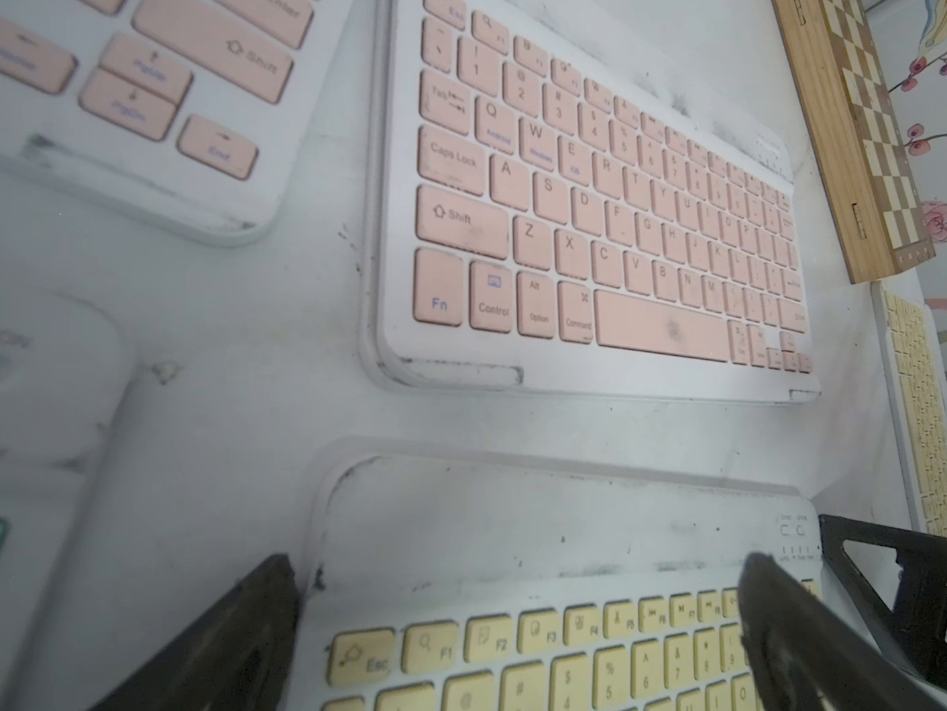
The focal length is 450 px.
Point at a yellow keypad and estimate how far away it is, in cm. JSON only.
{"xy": [359, 650], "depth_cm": 9.6}
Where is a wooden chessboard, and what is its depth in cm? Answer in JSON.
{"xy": [886, 242], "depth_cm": 31.7}
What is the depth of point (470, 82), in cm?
13.9
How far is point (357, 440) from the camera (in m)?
0.110
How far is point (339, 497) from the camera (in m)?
0.101
